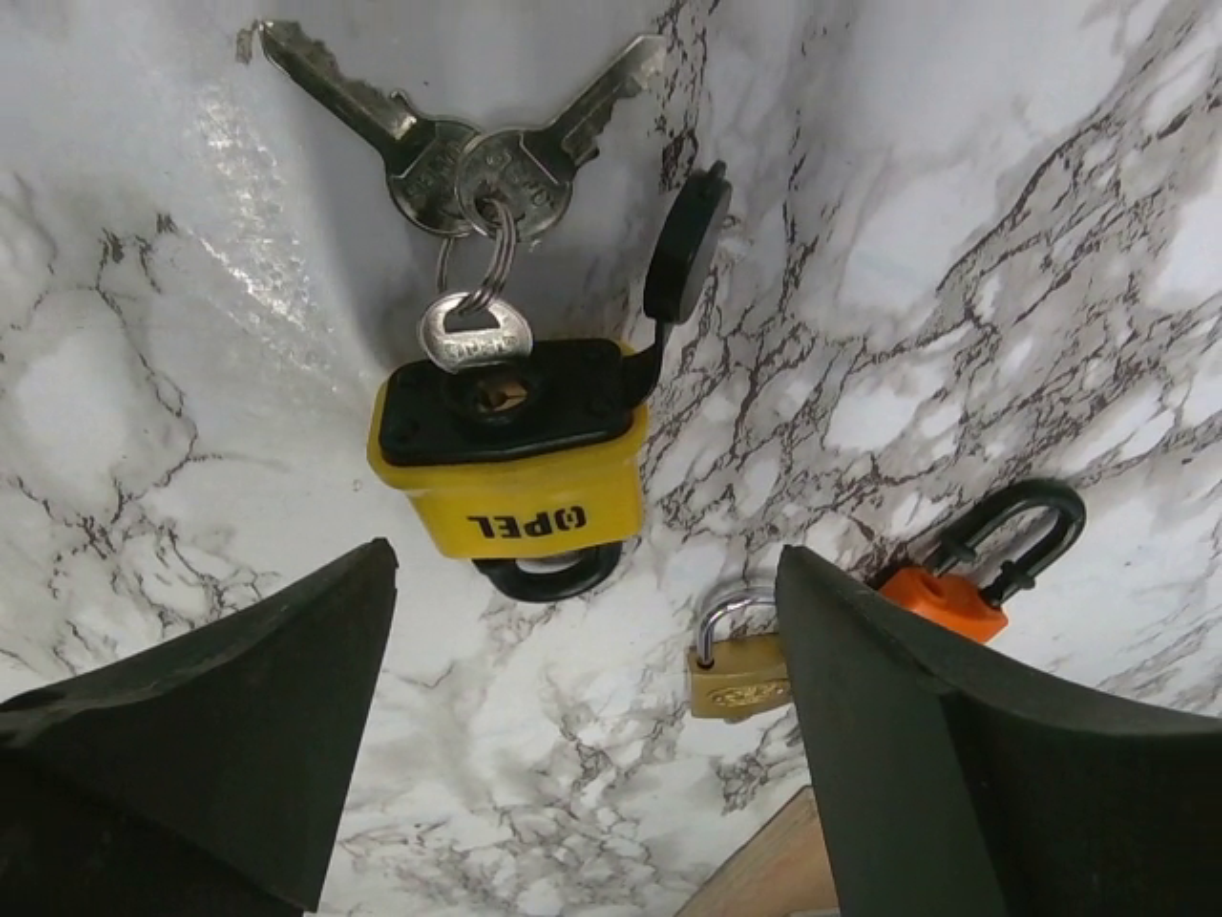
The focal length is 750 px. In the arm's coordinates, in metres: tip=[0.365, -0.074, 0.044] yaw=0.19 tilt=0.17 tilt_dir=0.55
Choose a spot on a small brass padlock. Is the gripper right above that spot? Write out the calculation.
Small brass padlock: pixel (739, 677)
Where the gripper would land: (582, 548)
Offset right in the picture ~ 0.047 m
Offset up in the picture ~ -0.093 m
Picture right, in the arm's axes = (cos(yaw), sin(yaw)) = (cos(0.19), sin(0.19)) = (0.982, 0.189)
Picture up, in the arm's axes = (-sin(yaw), cos(yaw)) = (-0.189, 0.982)
Move = offset right * picture right + offset up * picture up = 0.047 * (0.982, 0.189) + (-0.093) * (-0.189, 0.982) = (0.064, -0.082) m
New position = tip + move = (0.365, -0.074) + (0.064, -0.082) = (0.429, -0.156) m
Length of the move = sqrt(0.064**2 + (-0.082)**2) = 0.104 m
Lined up (within 0.02 m)? 0.104 >= 0.02, so no
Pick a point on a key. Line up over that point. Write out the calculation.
Key: pixel (524, 167)
Where the gripper would land: (582, 548)
Offset right in the picture ~ -0.003 m
Offset up in the picture ~ 0.068 m
Picture right, in the arm's axes = (cos(yaw), sin(yaw)) = (cos(0.19), sin(0.19)) = (0.982, 0.189)
Picture up, in the arm's axes = (-sin(yaw), cos(yaw)) = (-0.189, 0.982)
Move = offset right * picture right + offset up * picture up = -0.003 * (0.982, 0.189) + 0.068 * (-0.189, 0.982) = (-0.016, 0.066) m
New position = tip + move = (0.365, -0.074) + (-0.016, 0.066) = (0.349, -0.008) m
Length of the move = sqrt((-0.016)**2 + 0.066**2) = 0.068 m
Lined up already (within 0.02 m)? 0.068 >= 0.02, so no
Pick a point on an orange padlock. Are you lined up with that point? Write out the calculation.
Orange padlock: pixel (944, 597)
Where the gripper would land: (582, 548)
Offset right in the picture ~ 0.104 m
Offset up in the picture ~ -0.059 m
Picture right, in the arm's axes = (cos(yaw), sin(yaw)) = (cos(0.19), sin(0.19)) = (0.982, 0.189)
Picture up, in the arm's axes = (-sin(yaw), cos(yaw)) = (-0.189, 0.982)
Move = offset right * picture right + offset up * picture up = 0.104 * (0.982, 0.189) + (-0.059) * (-0.189, 0.982) = (0.113, -0.038) m
New position = tip + move = (0.365, -0.074) + (0.113, -0.038) = (0.478, -0.112) m
Length of the move = sqrt(0.113**2 + (-0.038)**2) = 0.119 m
Lined up (within 0.02 m)? 0.119 >= 0.02, so no
